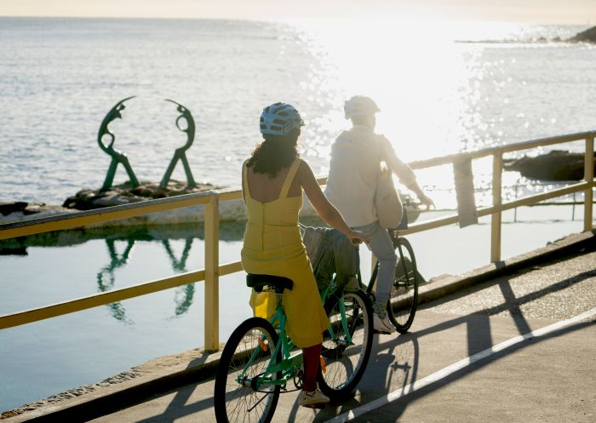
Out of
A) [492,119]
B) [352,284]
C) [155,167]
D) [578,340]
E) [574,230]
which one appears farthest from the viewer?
[492,119]

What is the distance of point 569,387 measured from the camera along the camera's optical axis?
6.36 meters

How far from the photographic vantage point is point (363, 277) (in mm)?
15016

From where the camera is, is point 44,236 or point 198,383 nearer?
point 198,383

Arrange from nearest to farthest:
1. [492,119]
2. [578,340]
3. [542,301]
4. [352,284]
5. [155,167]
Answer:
[352,284]
[578,340]
[542,301]
[155,167]
[492,119]

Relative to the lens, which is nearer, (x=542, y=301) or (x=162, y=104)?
(x=542, y=301)

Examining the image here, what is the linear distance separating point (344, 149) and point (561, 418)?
209 centimetres

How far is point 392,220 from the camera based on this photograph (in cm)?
684

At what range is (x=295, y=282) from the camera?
5.43 m

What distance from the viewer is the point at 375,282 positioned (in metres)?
7.73

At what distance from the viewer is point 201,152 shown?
5084 centimetres

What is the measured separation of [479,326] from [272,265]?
3.06 metres

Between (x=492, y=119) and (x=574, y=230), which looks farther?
(x=492, y=119)

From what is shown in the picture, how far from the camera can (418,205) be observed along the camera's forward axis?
7.41 m

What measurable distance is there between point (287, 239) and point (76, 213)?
55.0 inches

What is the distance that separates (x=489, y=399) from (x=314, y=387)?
1121mm

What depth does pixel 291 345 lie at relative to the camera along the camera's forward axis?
5691mm

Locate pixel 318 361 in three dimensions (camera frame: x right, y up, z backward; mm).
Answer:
(112, -803, -5688)

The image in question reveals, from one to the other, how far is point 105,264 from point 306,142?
4226cm

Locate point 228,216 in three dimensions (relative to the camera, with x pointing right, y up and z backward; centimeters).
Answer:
(-149, -11, -2283)

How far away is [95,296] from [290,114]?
6.05ft

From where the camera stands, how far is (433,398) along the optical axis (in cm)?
620

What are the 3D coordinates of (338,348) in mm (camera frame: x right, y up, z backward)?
(241, -818, -6336)
